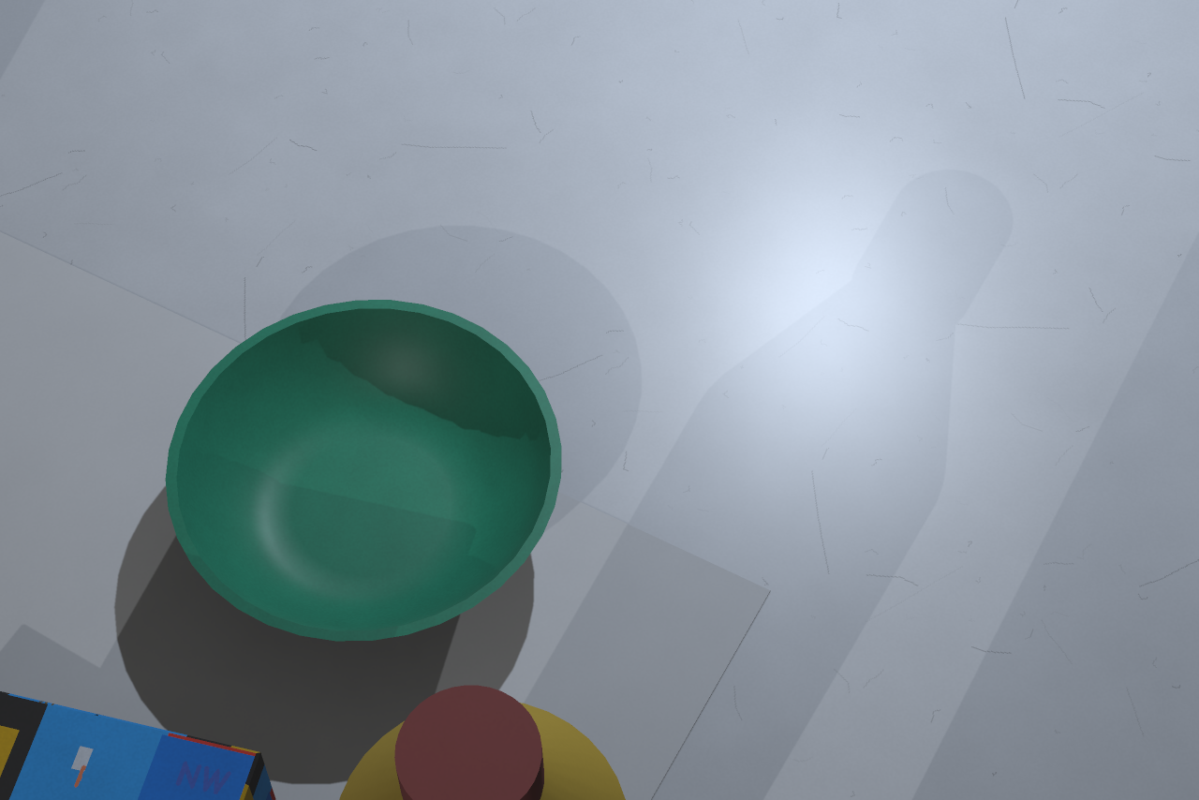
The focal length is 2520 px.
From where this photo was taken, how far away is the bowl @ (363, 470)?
~27.9 in.

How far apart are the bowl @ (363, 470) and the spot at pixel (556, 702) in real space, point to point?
~3.5 in.

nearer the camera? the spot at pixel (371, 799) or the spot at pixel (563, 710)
The spot at pixel (371, 799).

